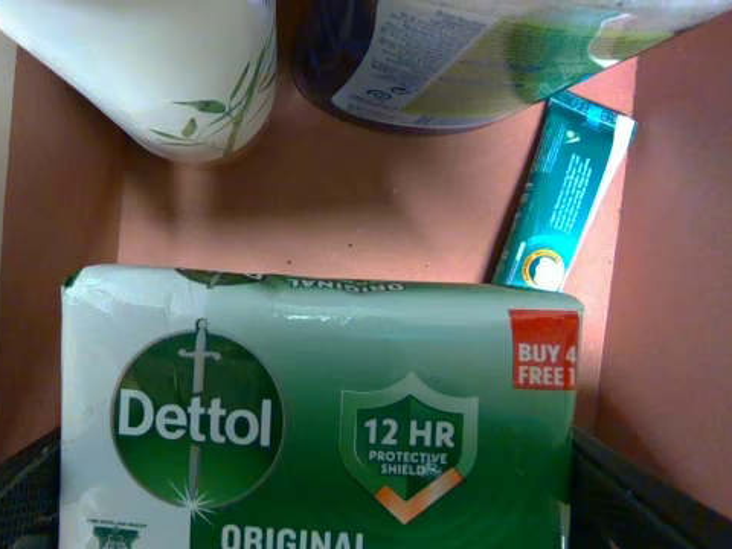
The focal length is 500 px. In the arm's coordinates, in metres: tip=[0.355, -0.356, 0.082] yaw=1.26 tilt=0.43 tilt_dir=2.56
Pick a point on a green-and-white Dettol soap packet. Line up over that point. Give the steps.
Green-and-white Dettol soap packet: at (304, 412)
Where the gripper would land: (294, 450)
Gap right in the picture ≈ -0.001 m
Gap up in the picture ≈ 0.014 m
Picture right, in the arm's axes = (cos(yaw), sin(yaw)) = (cos(1.26), sin(1.26)) = (0.306, 0.952)
Picture up, in the arm's axes = (-sin(yaw), cos(yaw)) = (-0.952, 0.306)
Move = gap right * picture right + gap up * picture up = -0.001 * (0.306, 0.952) + 0.014 * (-0.952, 0.306) = (-0.014, 0.003) m
Target = tip + move = (0.355, -0.356) + (-0.014, 0.003) = (0.341, -0.353) m
Distance to move = sqrt((-0.014)^2 + 0.003^2) = 0.014 m
Lined up before the move (within 0.02 m)? 0.014 < 0.02, so yes
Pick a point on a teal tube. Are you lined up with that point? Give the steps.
Teal tube: at (589, 131)
Where the gripper would land: (294, 450)
Gap right in the picture ≈ 0.113 m
Gap up in the picture ≈ 0.083 m
Picture right, in the arm's axes = (cos(yaw), sin(yaw)) = (cos(1.26), sin(1.26)) = (0.306, 0.952)
Picture up, in the arm's axes = (-sin(yaw), cos(yaw)) = (-0.952, 0.306)
Move = gap right * picture right + gap up * picture up = 0.113 * (0.306, 0.952) + 0.083 * (-0.952, 0.306) = (-0.044, 0.133) m
Target = tip + move = (0.355, -0.356) + (-0.044, 0.133) = (0.311, -0.223) m
Distance to move = sqrt((-0.044)^2 + 0.133^2) = 0.140 m
Lined up (within 0.02 m)? 0.140 >= 0.02, so no
